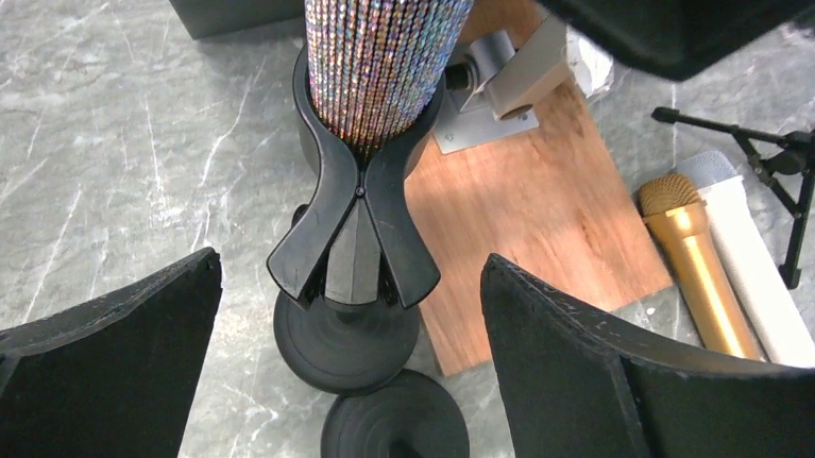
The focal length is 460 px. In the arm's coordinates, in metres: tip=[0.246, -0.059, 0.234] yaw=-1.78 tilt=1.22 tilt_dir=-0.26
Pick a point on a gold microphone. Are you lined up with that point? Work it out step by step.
Gold microphone: pixel (673, 205)
Where the gripper would land if lowered vertically: (350, 259)
Gap right in the image: about 0.290 m
Gap up in the image: about 0.096 m
Image right, in the arm's axes = (cos(yaw), sin(yaw)) = (cos(-1.78), sin(-1.78)) = (-0.208, -0.978)
Image up, in the arm's axes = (-sin(yaw), cos(yaw)) = (0.978, -0.208)
Move = gap right * image right + gap up * image up = 0.290 * (-0.208, -0.978) + 0.096 * (0.978, -0.208) = (0.034, -0.304) m
Goal = tip + move = (0.246, -0.059) + (0.034, -0.304) = (0.280, -0.363) m
Length of the move = sqrt(0.034^2 + (-0.304)^2) = 0.306 m
Lined up (within 0.02 m)? 0.306 >= 0.02, so no
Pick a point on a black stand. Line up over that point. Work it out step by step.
Black stand: pixel (797, 159)
Where the gripper would land if lowered vertically: (350, 259)
Gap right in the image: about 0.398 m
Gap up in the image: about 0.137 m
Image right, in the arm's axes = (cos(yaw), sin(yaw)) = (cos(-1.78), sin(-1.78)) = (-0.208, -0.978)
Image up, in the arm's axes = (-sin(yaw), cos(yaw)) = (0.978, -0.208)
Move = gap right * image right + gap up * image up = 0.398 * (-0.208, -0.978) + 0.137 * (0.978, -0.208) = (0.051, -0.418) m
Goal = tip + move = (0.246, -0.059) + (0.051, -0.418) = (0.297, -0.477) m
Length of the move = sqrt(0.051^2 + (-0.418)^2) = 0.421 m
Already lined up (within 0.02 m)? 0.421 >= 0.02, so no
